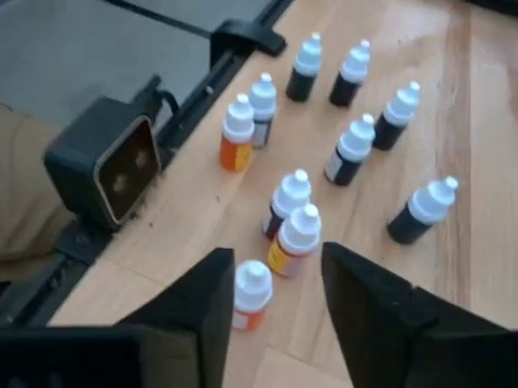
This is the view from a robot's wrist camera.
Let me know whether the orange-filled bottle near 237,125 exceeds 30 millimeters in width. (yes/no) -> No.
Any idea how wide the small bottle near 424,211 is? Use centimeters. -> 1.8 centimeters.
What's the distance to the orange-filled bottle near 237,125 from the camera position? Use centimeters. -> 19.0 centimeters.
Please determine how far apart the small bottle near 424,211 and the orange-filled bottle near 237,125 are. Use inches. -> 4.2 inches.
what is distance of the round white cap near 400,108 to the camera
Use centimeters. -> 21.9 centimeters.
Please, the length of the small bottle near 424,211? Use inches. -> 1.9 inches.
